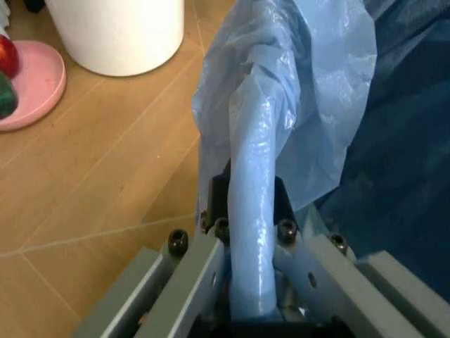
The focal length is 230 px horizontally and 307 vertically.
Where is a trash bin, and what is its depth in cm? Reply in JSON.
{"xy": [117, 38], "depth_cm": 51.9}
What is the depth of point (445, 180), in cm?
17.3
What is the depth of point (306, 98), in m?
0.124
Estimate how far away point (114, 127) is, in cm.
52.5
